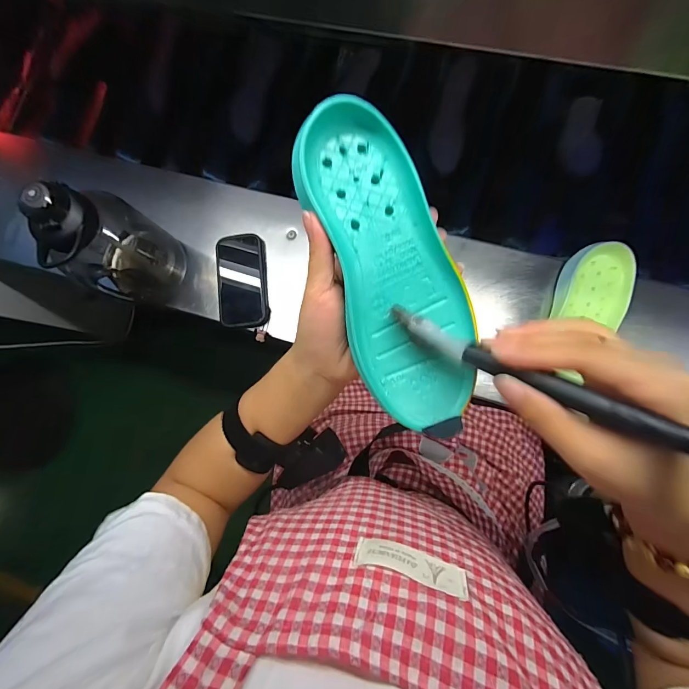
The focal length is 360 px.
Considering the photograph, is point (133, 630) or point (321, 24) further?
point (321, 24)

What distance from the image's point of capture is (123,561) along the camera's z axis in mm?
205

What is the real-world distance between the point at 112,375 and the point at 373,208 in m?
1.922

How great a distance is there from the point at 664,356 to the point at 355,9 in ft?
2.694

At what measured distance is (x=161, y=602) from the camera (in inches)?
7.62

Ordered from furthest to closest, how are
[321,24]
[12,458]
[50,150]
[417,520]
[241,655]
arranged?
[12,458]
[50,150]
[321,24]
[417,520]
[241,655]

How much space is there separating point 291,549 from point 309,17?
87.0 centimetres

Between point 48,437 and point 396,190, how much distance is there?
7.048 feet

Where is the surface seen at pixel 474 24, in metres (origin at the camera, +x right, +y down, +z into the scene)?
(0.226, -0.559, 0.625)

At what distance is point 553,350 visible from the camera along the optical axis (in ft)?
0.578

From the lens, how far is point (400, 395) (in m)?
0.242

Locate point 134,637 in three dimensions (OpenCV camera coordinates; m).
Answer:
(-0.099, 0.138, 0.169)

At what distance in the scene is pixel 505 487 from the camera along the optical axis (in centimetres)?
49.5

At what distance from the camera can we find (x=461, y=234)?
0.611 meters

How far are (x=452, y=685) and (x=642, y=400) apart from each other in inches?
6.19

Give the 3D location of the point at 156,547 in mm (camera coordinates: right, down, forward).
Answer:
(-117, 126, 222)

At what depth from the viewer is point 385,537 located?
0.238 meters

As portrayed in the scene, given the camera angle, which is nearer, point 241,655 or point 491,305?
point 241,655

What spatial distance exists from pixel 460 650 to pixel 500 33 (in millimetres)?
845

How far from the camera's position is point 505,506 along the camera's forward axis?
478 millimetres

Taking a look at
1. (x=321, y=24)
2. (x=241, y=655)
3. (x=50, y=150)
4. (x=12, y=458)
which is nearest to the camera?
(x=241, y=655)

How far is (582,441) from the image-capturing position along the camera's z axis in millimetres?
172

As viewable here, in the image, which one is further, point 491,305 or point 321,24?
point 321,24
